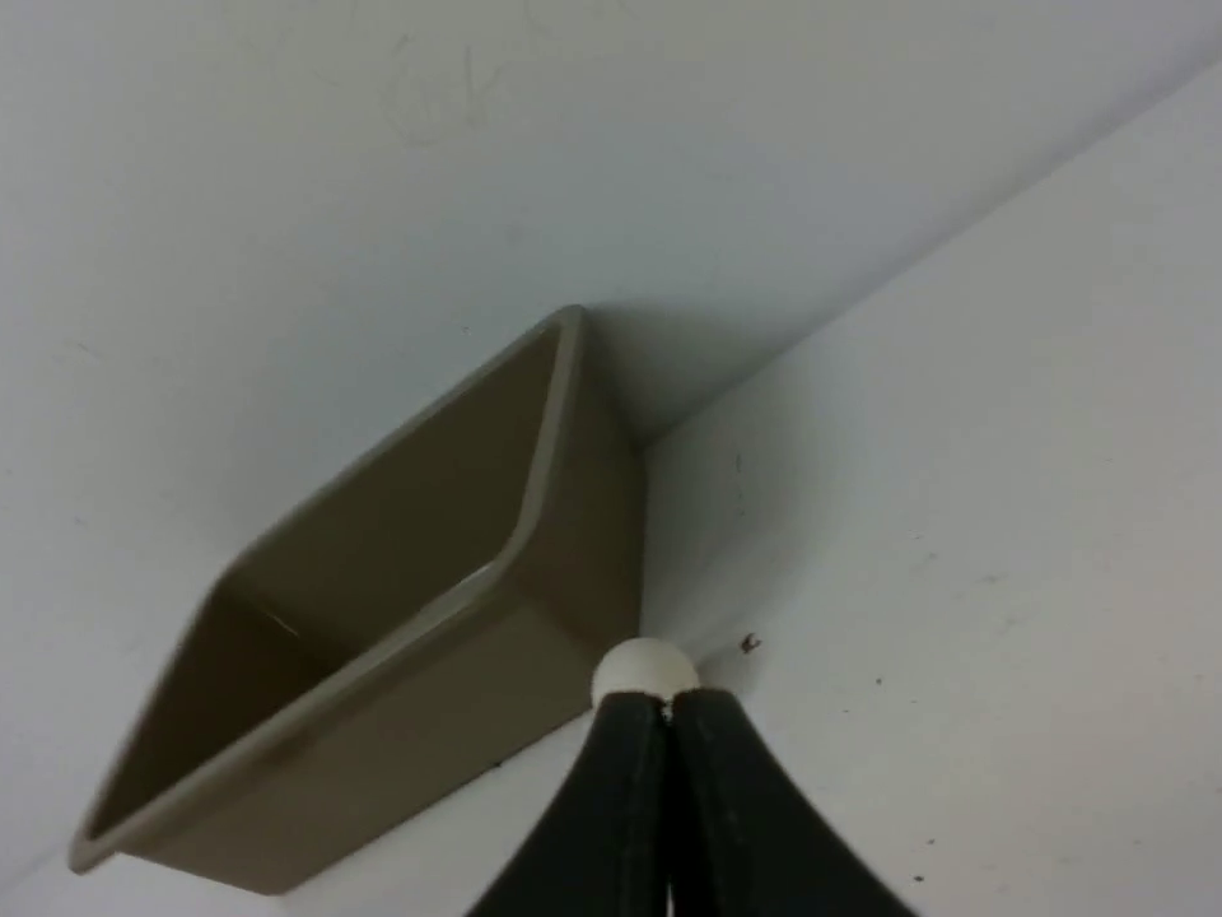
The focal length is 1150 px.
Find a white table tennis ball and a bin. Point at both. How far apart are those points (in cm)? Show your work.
White table tennis ball: at (646, 666), depth ≈ 42.3 cm
Bin: at (402, 632), depth ≈ 44.3 cm
Difference across the image ≈ 9.4 cm
Depth difference = 44.3 − 42.3 = 2.0 cm
Distance = √(difference across the image² + depth difference²) = √(9.4² + 2.0²) = 9.6 cm
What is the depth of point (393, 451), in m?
0.63
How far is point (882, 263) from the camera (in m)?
0.58
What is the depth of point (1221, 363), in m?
0.38
